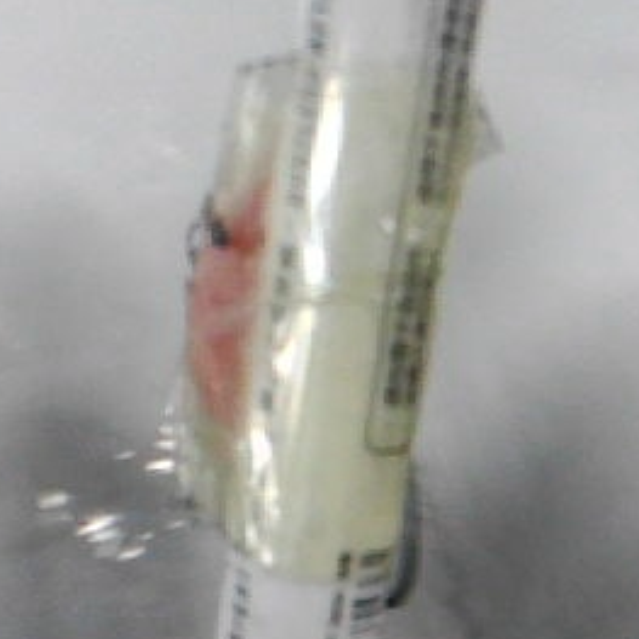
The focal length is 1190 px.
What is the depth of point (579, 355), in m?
0.22
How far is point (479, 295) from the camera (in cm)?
20.7
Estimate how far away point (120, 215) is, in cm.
15.8
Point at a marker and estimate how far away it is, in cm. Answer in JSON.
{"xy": [346, 156], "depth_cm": 9.5}
